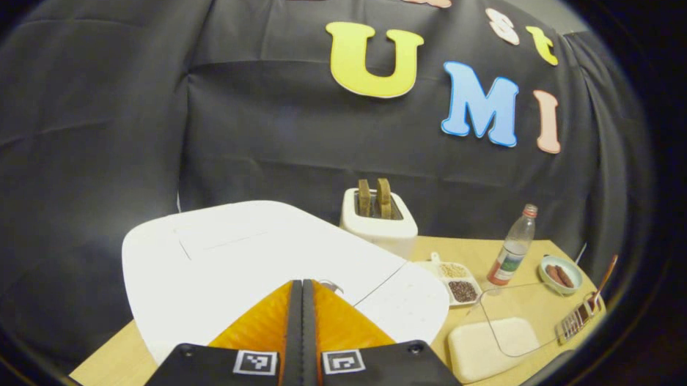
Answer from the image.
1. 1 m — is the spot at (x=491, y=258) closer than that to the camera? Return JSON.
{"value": true}
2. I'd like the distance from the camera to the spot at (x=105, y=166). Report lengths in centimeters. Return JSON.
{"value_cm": 43.3}
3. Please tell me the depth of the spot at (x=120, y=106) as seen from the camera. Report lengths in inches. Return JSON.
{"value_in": 17.1}
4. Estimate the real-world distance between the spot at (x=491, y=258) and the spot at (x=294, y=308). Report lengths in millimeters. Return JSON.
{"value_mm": 720}
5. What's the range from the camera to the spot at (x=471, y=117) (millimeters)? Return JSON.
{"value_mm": 713}
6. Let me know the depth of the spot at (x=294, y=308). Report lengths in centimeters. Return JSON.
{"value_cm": 10.5}
